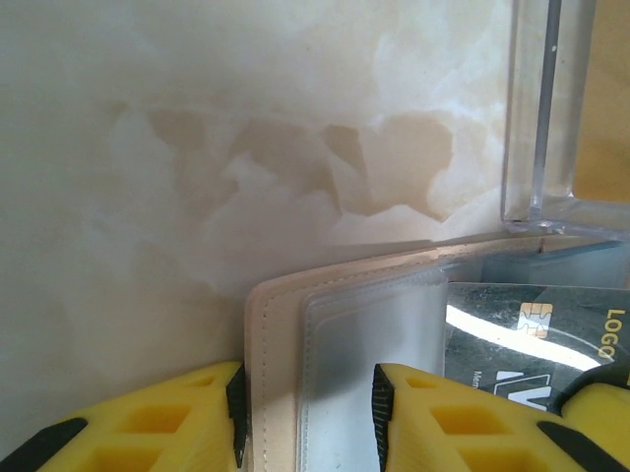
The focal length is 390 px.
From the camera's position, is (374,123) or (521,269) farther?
(521,269)

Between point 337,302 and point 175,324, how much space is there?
3.8 cm

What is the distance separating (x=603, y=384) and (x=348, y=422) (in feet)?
0.25

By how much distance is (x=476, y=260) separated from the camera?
0.12 m

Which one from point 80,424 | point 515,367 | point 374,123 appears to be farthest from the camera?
point 515,367

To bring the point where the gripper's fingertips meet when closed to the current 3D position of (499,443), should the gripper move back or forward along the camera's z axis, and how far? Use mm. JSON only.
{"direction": "back", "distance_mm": 37}

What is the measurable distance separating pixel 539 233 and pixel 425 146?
0.06 m

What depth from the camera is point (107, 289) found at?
0.07 meters

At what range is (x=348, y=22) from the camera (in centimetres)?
8.3

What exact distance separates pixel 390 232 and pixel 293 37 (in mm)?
52

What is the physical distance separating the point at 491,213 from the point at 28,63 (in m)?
0.12

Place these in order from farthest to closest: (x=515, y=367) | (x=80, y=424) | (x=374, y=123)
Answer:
1. (x=515, y=367)
2. (x=374, y=123)
3. (x=80, y=424)

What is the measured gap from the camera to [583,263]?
130mm

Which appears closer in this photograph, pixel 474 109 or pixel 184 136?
pixel 184 136

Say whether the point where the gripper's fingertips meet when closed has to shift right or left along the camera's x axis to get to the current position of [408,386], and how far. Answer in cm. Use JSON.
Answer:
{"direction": "right", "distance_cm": 1.9}

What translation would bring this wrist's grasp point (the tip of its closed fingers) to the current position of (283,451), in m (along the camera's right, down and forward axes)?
(-0.007, 0.019, 0.002)

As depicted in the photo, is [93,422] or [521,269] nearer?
[93,422]

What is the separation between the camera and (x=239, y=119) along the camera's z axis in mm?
77

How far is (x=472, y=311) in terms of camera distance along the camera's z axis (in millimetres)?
110

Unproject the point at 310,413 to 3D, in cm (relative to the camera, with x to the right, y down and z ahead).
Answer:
(0.1, 4.4, 9.8)

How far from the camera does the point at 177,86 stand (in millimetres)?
71

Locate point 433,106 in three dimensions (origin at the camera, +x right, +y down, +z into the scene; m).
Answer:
(0.032, -0.034, 0.099)

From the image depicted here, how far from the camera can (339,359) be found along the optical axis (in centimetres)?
10.0

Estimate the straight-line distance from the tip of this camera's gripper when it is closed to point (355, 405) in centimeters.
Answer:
2.2

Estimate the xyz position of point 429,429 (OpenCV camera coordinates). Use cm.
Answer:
(1.9, 3.0, 6.1)

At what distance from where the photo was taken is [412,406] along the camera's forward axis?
2.67 inches
